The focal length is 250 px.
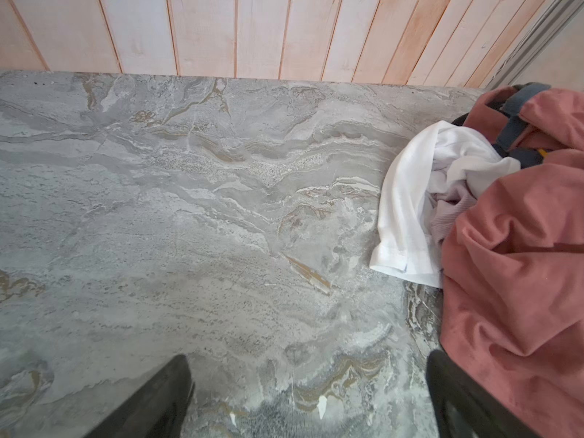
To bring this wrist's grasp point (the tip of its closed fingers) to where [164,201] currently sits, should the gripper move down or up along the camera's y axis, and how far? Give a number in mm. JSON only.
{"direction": "up", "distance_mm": 67}

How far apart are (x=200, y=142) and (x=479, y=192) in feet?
0.953

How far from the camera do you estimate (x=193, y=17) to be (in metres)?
0.299

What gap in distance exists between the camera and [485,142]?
0.253m

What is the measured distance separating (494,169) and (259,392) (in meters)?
0.276

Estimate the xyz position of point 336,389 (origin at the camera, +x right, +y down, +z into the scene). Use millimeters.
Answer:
(34, 121, 181)

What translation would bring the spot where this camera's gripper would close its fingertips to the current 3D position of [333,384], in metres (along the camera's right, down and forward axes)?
(0.026, 0.065, 0.089)

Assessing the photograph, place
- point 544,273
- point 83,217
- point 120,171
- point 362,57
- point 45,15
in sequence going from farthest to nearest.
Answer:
point 362,57 → point 45,15 → point 120,171 → point 83,217 → point 544,273

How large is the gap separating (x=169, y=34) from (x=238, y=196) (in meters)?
0.209

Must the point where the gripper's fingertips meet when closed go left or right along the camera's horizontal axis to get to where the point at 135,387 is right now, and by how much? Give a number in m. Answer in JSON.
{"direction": "left", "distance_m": 0.105}

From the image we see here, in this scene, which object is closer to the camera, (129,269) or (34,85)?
(129,269)

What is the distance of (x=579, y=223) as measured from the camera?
17.2 cm

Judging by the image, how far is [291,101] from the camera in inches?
13.66

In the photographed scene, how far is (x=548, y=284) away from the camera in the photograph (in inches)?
6.80

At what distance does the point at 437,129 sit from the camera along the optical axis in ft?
0.905

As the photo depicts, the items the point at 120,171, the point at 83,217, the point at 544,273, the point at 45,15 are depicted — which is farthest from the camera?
the point at 45,15

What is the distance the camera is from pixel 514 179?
0.199 m

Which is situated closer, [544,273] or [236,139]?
[544,273]

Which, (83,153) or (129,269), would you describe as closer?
(129,269)

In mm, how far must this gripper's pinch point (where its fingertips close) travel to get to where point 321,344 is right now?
112

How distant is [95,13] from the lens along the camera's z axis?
0.891 ft

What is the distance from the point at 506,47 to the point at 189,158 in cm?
67.7

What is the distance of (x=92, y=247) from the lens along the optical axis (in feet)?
0.651

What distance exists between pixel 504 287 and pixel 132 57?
445mm

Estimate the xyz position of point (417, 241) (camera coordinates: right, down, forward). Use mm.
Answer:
(127, 22, 239)

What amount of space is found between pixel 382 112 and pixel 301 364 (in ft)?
1.181

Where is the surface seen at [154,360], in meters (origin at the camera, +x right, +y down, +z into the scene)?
(-0.091, 0.089, 0.170)
